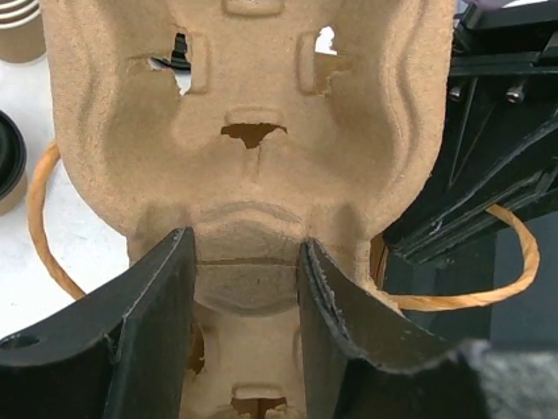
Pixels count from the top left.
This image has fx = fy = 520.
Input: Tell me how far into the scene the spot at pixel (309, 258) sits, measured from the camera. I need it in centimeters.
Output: About 12.1 cm.
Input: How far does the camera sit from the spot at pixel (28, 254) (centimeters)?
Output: Somewhere near 46.0 cm.
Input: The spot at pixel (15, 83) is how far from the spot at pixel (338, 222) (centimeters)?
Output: 45.8 cm
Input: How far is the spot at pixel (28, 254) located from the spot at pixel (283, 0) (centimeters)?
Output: The distance is about 39.0 cm.
